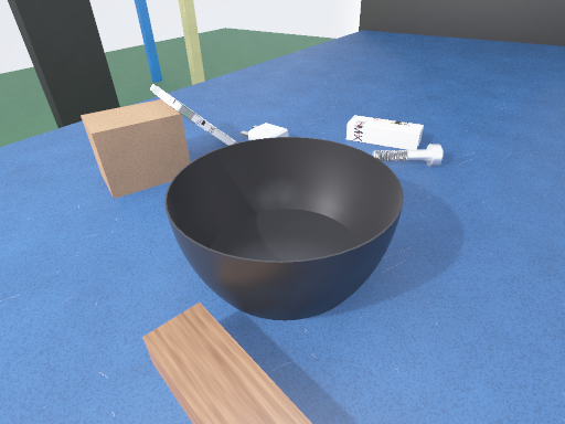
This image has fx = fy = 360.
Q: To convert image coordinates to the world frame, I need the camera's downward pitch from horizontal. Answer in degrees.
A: 35 deg
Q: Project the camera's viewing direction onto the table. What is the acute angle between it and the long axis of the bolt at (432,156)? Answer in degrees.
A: 88 deg
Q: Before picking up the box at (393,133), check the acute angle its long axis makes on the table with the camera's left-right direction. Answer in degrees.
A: 27 deg
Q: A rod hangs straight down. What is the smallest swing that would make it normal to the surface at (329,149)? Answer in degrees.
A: 87 deg
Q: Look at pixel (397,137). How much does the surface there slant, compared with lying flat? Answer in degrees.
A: 90 deg
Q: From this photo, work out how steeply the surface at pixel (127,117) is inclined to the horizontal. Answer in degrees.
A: 0 deg
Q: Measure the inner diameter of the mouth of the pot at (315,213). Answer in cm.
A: 14.5 centimetres
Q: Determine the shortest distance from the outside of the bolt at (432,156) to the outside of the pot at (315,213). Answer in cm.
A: 9.9 centimetres
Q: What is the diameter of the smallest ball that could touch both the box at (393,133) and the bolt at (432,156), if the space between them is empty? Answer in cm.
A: 2.1 centimetres
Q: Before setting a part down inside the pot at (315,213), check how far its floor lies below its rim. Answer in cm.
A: 5.9 centimetres
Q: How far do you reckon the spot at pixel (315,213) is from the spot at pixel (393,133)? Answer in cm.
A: 17.0 centimetres
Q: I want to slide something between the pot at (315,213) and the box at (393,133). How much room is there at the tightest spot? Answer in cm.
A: 15.3 centimetres
